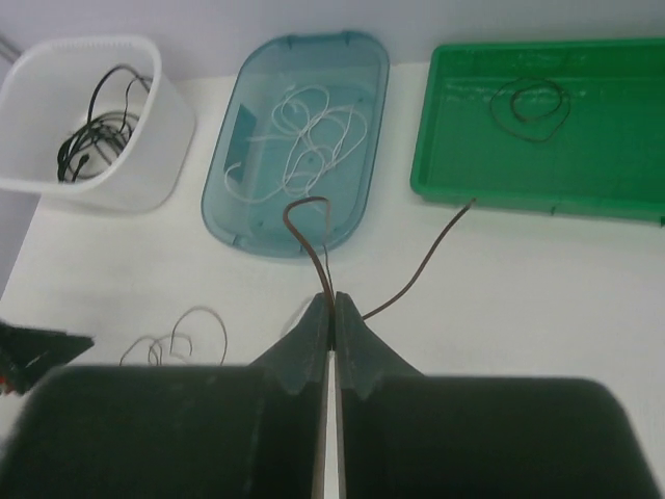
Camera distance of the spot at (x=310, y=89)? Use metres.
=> 0.72 m from the camera.
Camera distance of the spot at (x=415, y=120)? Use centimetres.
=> Looks like 65 cm.
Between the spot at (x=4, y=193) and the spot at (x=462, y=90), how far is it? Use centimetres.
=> The distance is about 90 cm.
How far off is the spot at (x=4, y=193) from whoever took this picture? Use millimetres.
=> About 810 mm.
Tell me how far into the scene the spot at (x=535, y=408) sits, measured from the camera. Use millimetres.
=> The depth is 32 mm.
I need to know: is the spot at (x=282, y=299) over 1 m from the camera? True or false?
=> False.
